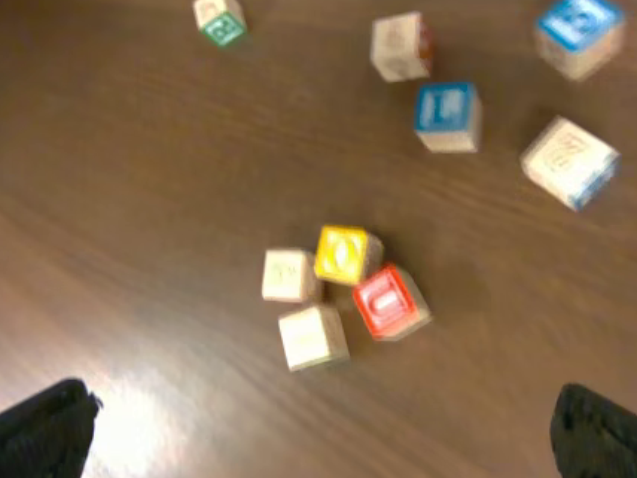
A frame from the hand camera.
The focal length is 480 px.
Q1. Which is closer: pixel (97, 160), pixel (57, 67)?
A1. pixel (97, 160)

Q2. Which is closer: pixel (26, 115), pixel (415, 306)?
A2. pixel (415, 306)

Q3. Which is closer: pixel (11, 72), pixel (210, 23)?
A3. pixel (210, 23)

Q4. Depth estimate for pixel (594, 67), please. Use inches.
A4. 11.1 inches

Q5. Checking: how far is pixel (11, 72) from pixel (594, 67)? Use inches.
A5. 25.5 inches

